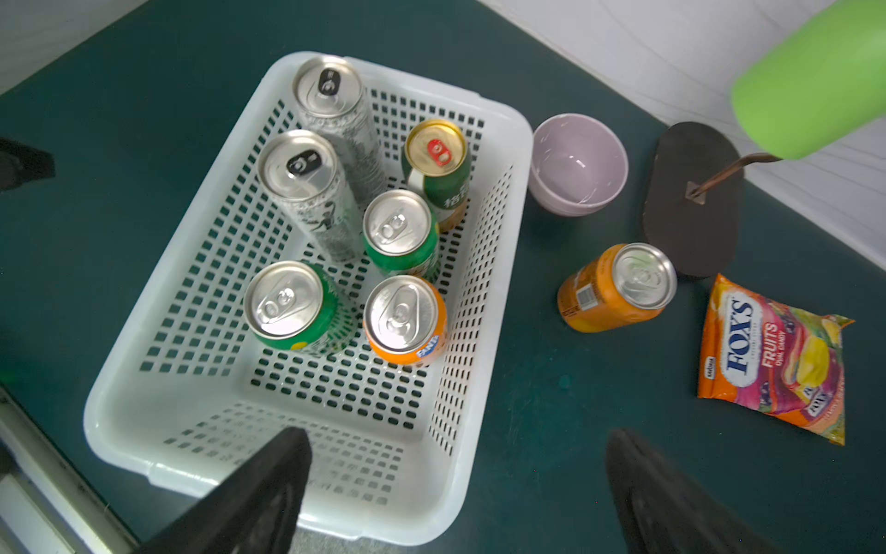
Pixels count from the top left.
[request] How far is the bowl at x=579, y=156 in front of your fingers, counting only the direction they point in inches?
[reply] About 14.1 in.
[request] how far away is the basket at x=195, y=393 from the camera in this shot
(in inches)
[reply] Close to 10.8 in.
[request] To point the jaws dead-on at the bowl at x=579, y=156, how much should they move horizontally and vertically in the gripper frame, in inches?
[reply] The alignment correction needed for the bowl at x=579, y=156 in the gripper's frame is 6.4 in to the right and 1.3 in up.
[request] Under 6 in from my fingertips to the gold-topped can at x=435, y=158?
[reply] no
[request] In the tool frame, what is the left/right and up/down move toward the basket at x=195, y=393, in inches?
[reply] The sideways and vertical offset from the gripper's axis to the basket at x=195, y=393 is 9.0 in to the left and 4.9 in down.
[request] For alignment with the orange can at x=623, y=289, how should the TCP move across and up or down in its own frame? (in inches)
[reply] Shift 5.8 in to the right and 1.7 in down.
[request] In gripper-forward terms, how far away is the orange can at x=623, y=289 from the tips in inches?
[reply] The orange can at x=623, y=289 is 6.7 in ahead.
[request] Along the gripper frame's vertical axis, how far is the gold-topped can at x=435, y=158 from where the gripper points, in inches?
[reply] Go 1.9 in up.
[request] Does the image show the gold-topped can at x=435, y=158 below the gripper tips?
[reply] No.
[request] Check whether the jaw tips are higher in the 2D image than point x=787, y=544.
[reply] Yes.
